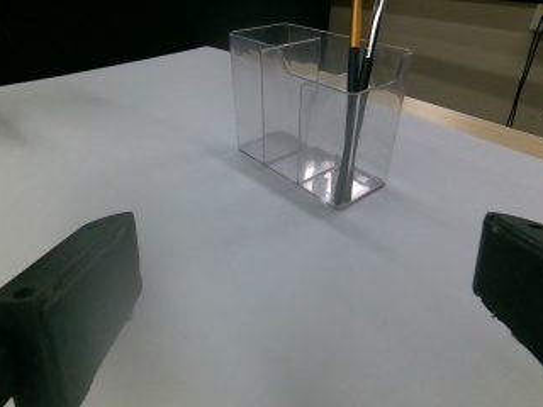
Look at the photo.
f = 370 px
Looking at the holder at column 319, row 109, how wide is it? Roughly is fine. 13 cm
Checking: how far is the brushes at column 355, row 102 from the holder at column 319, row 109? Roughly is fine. 3 cm
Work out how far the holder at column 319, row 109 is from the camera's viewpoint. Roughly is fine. 23 cm
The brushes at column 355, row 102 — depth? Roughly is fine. 21 cm
